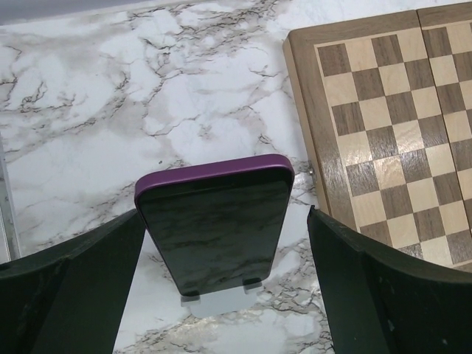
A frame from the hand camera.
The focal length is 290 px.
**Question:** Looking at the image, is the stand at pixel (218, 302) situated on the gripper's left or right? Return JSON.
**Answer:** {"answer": "left"}

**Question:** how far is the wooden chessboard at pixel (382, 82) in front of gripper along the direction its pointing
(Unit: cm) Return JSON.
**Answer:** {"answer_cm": 18.5}

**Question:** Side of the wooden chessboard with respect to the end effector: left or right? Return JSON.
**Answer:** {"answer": "right"}

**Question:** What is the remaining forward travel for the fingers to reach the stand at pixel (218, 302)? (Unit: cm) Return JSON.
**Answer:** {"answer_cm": 0.8}

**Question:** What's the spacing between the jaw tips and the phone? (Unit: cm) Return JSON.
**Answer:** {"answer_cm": 0.9}

